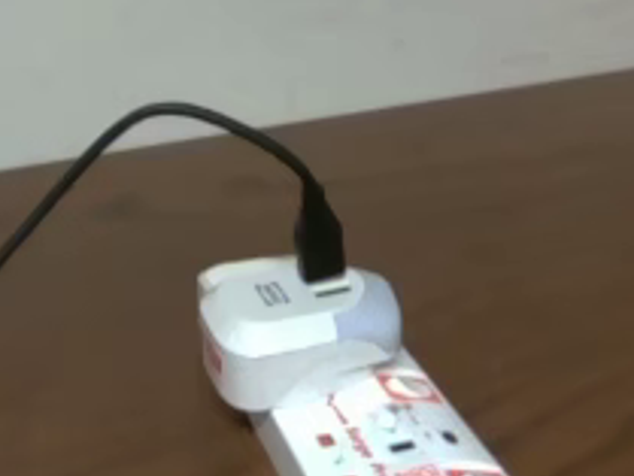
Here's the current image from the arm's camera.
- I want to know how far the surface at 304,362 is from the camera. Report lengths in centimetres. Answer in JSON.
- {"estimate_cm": 34}
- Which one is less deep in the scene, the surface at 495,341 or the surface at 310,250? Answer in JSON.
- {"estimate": "surface at 310,250"}
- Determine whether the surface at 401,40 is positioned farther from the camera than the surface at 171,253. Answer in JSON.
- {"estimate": true}
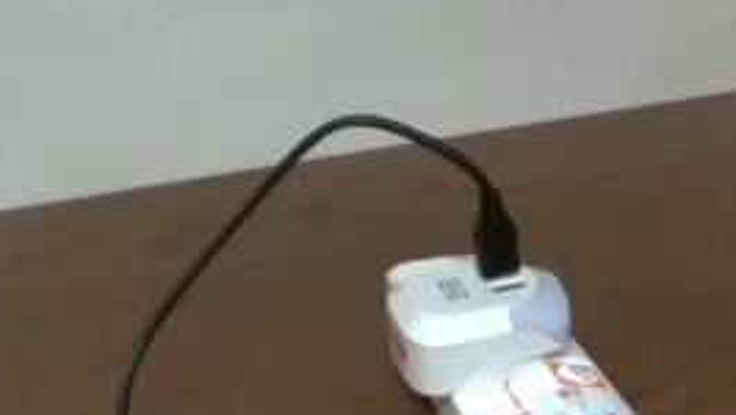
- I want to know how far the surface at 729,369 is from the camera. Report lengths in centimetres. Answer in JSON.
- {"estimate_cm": 39}
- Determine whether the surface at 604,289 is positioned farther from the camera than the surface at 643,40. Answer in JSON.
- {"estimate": false}
